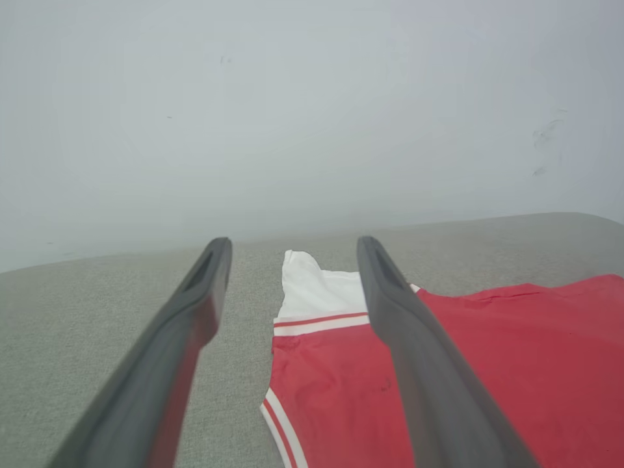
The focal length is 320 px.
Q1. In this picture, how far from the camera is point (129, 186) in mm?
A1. 590

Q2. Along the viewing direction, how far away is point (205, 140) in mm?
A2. 579

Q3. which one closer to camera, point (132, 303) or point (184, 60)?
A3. point (132, 303)

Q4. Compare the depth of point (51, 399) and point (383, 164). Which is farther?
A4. point (383, 164)

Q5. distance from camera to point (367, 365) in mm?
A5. 280

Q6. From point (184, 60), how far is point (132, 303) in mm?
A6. 399

